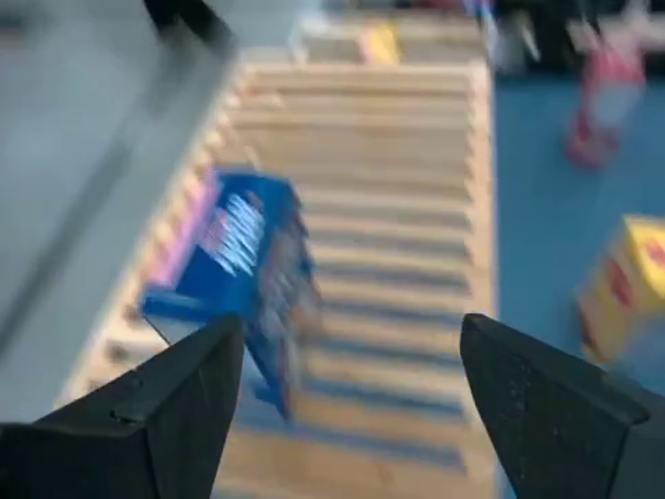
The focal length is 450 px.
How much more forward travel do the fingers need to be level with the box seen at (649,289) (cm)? 19.9 centimeters
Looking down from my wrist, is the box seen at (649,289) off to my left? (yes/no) no
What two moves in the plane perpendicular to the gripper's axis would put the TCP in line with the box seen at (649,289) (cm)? right by 23.3 centimeters, down by 7.8 centimeters
